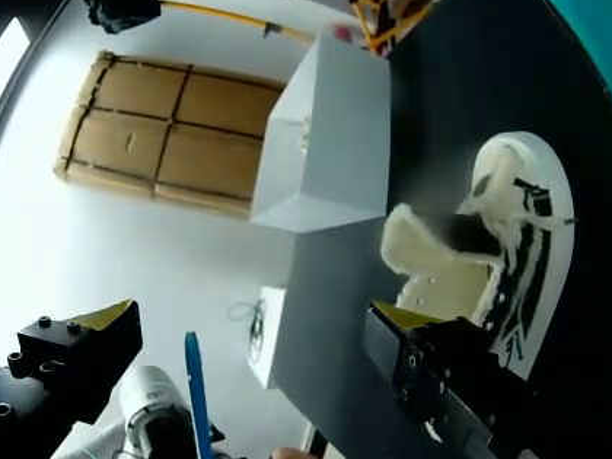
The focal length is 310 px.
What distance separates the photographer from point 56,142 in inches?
50.64

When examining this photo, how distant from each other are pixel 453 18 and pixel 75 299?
6.011 feet

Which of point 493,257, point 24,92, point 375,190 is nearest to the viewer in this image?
point 493,257

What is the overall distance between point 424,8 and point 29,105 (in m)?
2.630

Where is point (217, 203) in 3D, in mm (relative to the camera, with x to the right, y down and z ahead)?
(-432, -127, 1464)

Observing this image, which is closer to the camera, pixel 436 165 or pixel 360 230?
pixel 436 165

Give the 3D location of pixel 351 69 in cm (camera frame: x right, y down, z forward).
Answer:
(8.5, -26.1, 45.8)

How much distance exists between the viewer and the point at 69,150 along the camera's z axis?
1.227m

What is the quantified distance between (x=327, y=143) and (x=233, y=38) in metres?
1.780

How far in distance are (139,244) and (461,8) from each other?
5.263 ft

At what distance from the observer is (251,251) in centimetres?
161.6

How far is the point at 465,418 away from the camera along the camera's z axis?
0.055 metres

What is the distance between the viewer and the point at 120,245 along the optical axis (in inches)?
54.51

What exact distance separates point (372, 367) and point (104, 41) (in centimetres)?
225.5

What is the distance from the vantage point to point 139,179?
1351mm

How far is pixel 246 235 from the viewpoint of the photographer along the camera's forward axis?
1.616 m

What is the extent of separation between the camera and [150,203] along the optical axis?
1.462 metres

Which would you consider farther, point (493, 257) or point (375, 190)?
point (375, 190)

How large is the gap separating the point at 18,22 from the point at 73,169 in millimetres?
1036

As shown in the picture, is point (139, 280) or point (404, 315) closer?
point (404, 315)

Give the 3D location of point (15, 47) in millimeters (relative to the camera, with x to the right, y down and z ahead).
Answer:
(-1650, -1037, 925)

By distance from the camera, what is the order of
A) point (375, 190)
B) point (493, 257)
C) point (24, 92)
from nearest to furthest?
point (493, 257), point (375, 190), point (24, 92)

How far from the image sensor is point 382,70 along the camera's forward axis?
1.585 ft
